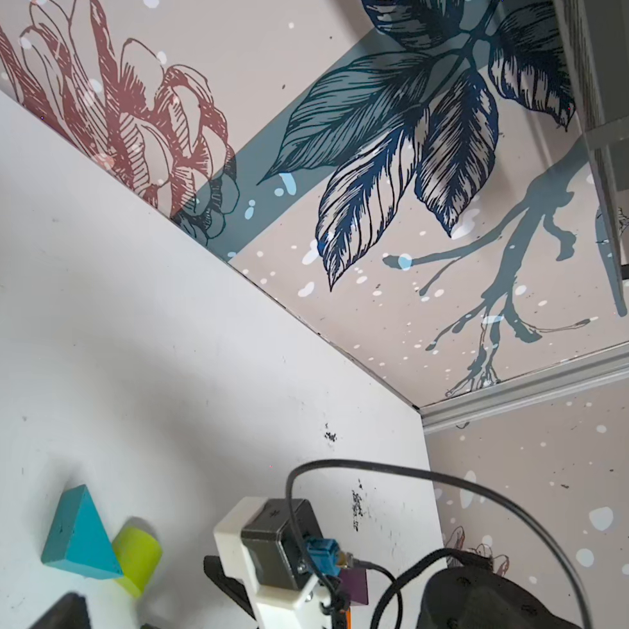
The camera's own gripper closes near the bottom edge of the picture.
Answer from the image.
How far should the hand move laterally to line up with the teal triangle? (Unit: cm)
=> left 11.2
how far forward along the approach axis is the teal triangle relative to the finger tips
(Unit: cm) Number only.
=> 11.4
